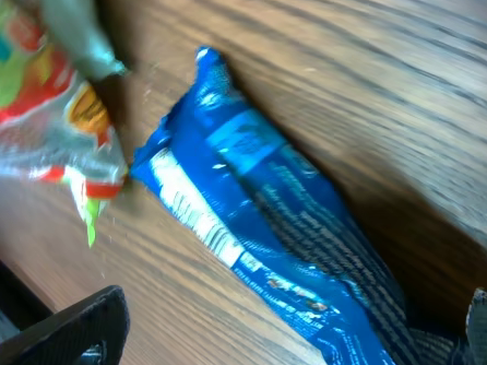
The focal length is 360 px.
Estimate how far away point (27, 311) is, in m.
0.346
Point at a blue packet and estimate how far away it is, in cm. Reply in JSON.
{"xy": [235, 183], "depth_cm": 12.0}
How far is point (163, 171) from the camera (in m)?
0.127
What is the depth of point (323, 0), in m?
0.109
